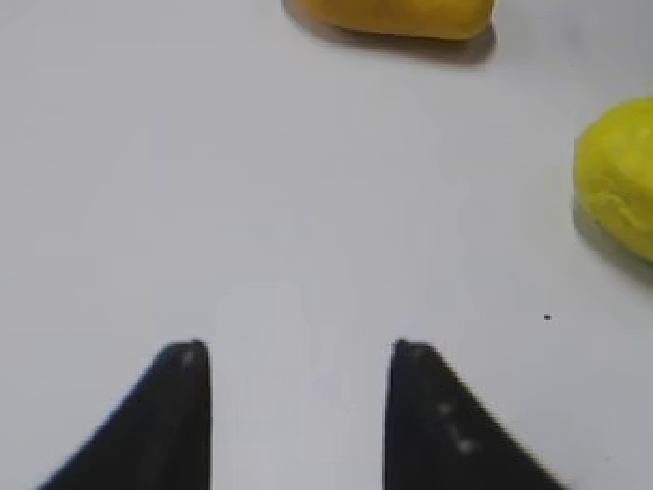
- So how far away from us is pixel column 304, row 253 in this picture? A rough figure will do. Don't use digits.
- Thirty-seven centimetres.
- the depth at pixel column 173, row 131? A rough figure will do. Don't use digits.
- Forty centimetres.
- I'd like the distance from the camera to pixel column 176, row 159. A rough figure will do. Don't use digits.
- Forty centimetres.
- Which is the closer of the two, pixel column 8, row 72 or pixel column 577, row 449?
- Pixel column 577, row 449.
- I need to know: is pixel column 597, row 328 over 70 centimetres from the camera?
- No.
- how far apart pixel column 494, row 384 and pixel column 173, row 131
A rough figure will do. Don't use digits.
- Eighteen centimetres.
